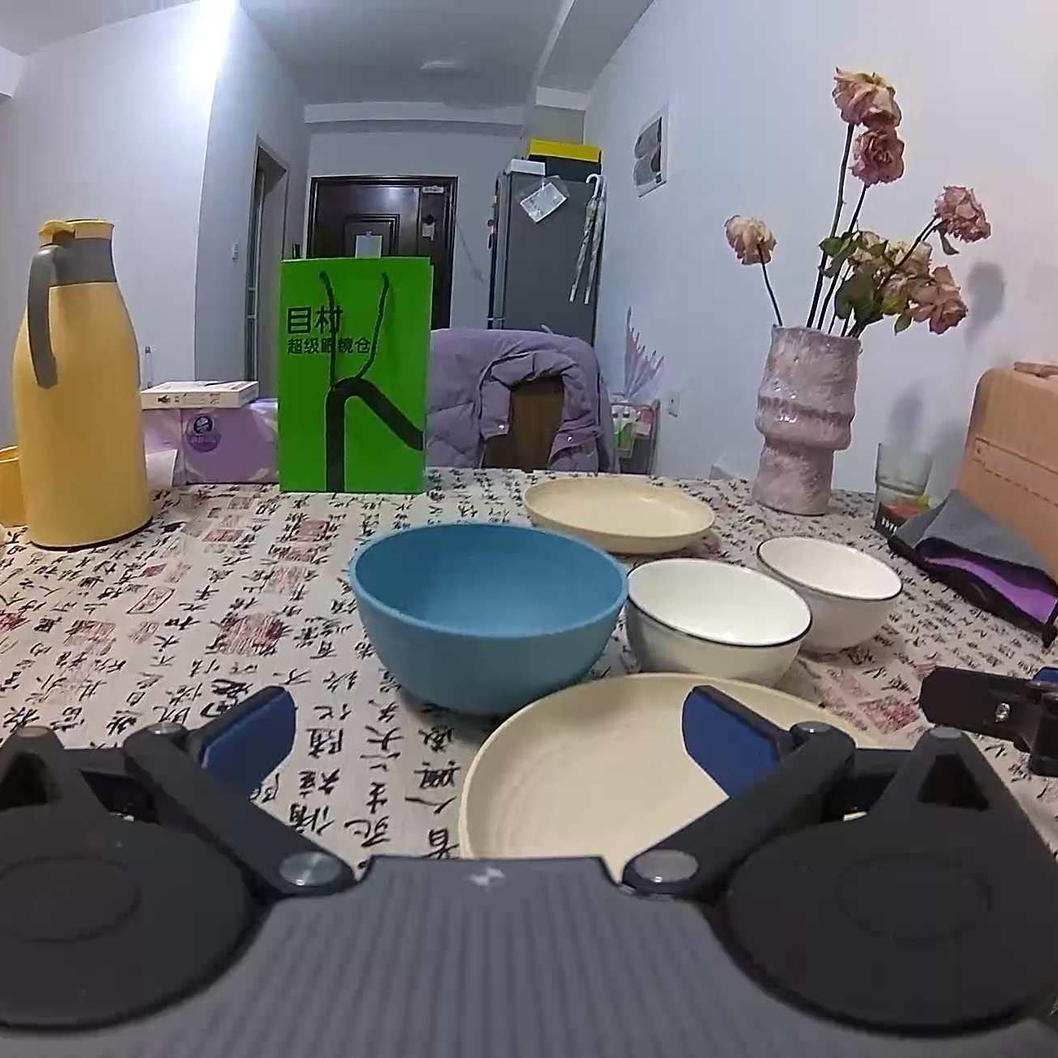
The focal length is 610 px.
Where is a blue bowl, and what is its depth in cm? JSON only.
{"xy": [485, 611], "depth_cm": 39.8}
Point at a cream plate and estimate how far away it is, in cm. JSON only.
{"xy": [591, 774], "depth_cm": 26.6}
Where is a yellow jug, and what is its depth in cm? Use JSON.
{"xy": [78, 391], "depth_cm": 45.7}
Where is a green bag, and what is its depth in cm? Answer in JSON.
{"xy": [355, 375], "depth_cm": 67.1}
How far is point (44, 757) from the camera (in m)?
0.070
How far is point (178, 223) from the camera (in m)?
2.372
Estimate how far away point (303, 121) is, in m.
3.889
